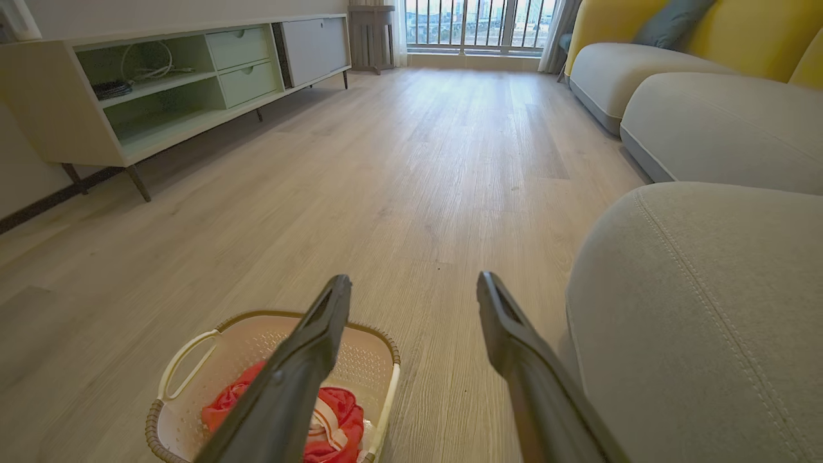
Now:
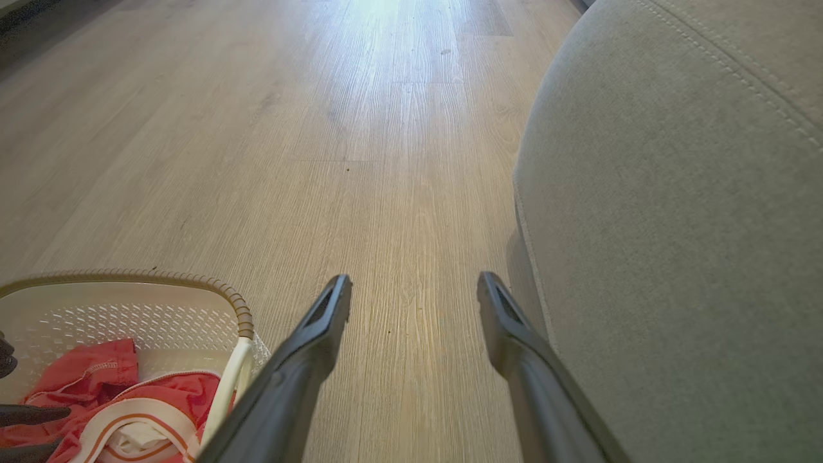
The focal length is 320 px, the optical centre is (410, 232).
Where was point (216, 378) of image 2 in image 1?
[352, 396]
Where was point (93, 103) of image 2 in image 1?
[263, 197]
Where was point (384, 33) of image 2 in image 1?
[468, 170]
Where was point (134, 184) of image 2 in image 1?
[291, 258]
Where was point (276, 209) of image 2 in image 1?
[387, 289]
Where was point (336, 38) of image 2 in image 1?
[432, 170]
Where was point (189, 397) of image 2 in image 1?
[339, 404]
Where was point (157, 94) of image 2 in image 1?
[306, 197]
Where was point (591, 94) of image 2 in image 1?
[607, 250]
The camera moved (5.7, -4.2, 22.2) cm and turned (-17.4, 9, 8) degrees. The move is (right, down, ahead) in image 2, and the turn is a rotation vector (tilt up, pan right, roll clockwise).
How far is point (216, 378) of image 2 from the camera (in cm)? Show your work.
Same point in image 1: (352, 396)
Lens distortion: small
With the camera's turn undone = (352, 396) rotated by (17.4, -9, -8) degrees = (323, 300)
Parallax in x = 323 - 216 = 107 px
Pixels from centre = 323 - 410 = -87 px
Depth = (focal length * move right - pixels from centre * move ahead) / parallax = (320 * 5.7 - (-87) * 22.2) / 107 = (1824 - (-1931.4)) / 107 = 3755.4 / 107 = 35.1 cm
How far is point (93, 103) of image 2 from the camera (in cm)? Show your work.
Same point in image 1: (263, 197)
Lens distortion: too large to triangulate
Depth by eye ≈ 79.3 cm
